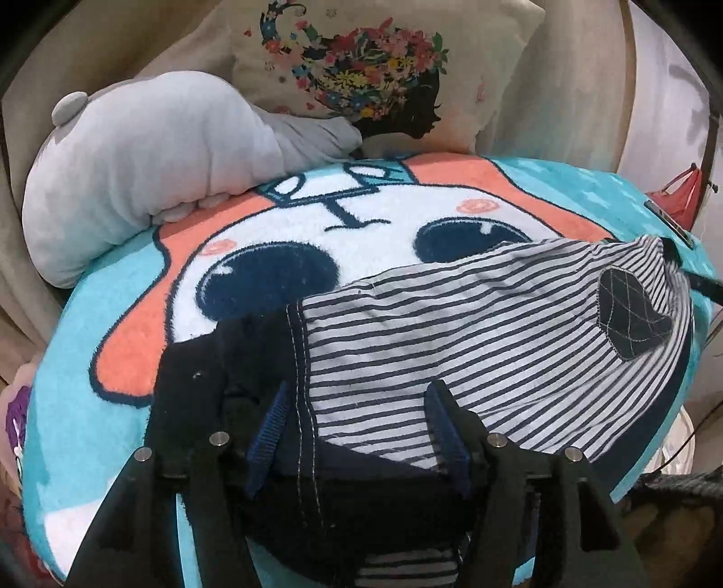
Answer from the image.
(1) What's the depth to the cartoon-print blanket at pixel (316, 235), in cm?
Solution: ~21.5 centimetres
(2) How far from the camera would you say pixel (184, 250) is, in cm?
Solution: ~22.1 centimetres
(3) I'd like the distance from the camera to the grey plush toy at pixel (149, 163). (in cm)
Solution: ~17.7 centimetres
(4) What is the distance between the pants at pixel (474, 343) and the cartoon-print blanket at pixel (316, 235), measured point to point, in cm?
Solution: ~14.8 centimetres
(5) Which is nearest the camera out of the beige floral cushion at pixel (374, 78) and the pants at pixel (474, 343)?
Solution: the pants
(6) distance the grey plush toy at pixel (149, 163) and pixel (184, 250)
(in cm)
Solution: ~9.7 centimetres
